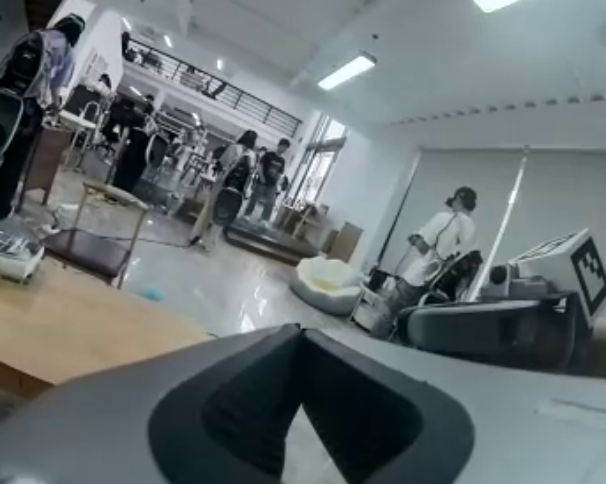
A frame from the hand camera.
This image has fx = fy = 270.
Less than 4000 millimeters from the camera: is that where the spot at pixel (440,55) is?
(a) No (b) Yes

b

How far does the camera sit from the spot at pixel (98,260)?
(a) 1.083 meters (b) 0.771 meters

a

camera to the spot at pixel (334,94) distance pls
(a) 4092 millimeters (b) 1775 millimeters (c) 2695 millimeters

a

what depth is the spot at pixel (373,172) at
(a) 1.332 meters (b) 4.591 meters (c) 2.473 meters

b

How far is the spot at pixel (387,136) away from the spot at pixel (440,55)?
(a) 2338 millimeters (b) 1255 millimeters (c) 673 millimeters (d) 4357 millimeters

a

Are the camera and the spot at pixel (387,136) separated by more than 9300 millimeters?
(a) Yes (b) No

b

